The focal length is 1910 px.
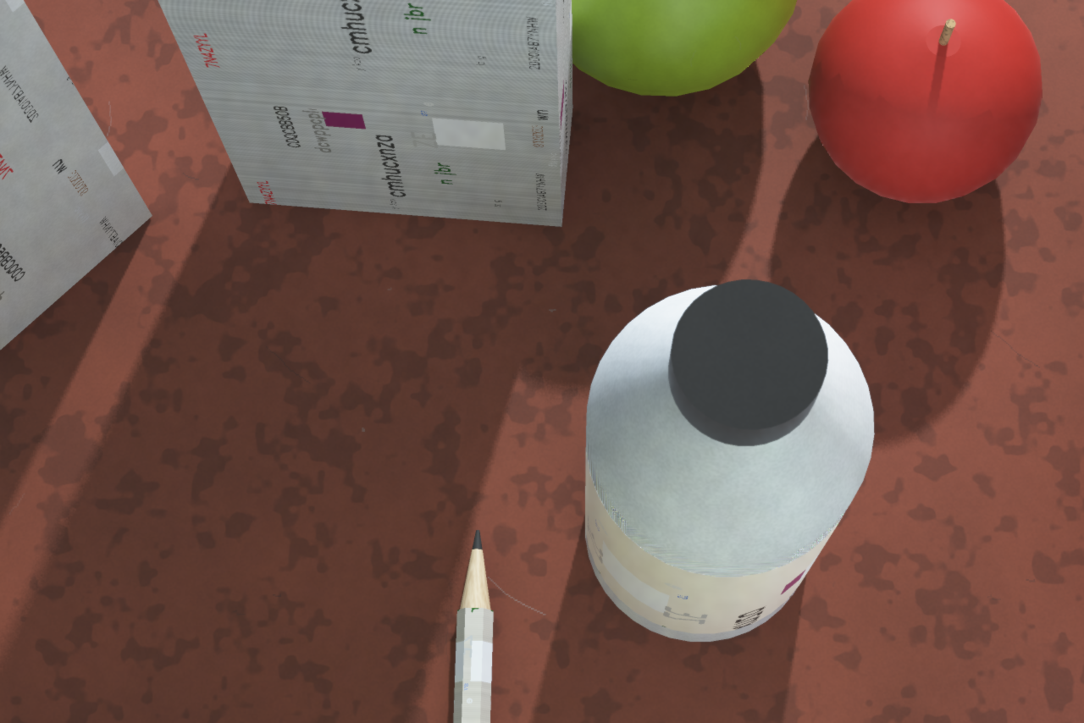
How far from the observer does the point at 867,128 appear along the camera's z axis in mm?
506

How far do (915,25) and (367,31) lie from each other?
0.153 meters

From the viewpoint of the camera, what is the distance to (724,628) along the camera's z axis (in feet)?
1.618

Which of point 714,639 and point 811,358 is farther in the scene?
point 714,639

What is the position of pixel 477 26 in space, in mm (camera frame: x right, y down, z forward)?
(-15, -75, 430)

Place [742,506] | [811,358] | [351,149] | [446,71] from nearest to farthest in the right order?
1. [811,358]
2. [742,506]
3. [446,71]
4. [351,149]

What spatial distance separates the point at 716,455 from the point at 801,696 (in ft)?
0.491

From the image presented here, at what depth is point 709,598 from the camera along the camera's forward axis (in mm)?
447

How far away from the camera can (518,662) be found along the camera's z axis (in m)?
0.513

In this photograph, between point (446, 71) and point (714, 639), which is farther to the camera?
point (714, 639)

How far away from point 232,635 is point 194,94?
0.161 metres

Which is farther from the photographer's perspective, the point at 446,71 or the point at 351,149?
the point at 351,149

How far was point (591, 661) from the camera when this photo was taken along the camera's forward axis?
512mm

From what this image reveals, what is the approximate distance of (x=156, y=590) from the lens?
1.707 feet

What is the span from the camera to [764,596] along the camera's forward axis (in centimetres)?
45.7

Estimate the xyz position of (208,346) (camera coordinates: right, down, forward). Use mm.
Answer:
(-94, -4, 540)

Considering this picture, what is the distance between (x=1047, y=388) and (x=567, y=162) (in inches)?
5.90

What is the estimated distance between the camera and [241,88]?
0.474m

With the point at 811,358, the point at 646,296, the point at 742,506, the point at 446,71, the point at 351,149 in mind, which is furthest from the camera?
the point at 646,296

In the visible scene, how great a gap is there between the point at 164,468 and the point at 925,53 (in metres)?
0.235

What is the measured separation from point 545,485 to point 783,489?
0.477 ft

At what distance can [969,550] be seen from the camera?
0.519m

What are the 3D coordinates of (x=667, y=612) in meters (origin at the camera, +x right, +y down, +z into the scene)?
(0.031, 0.063, 0.478)
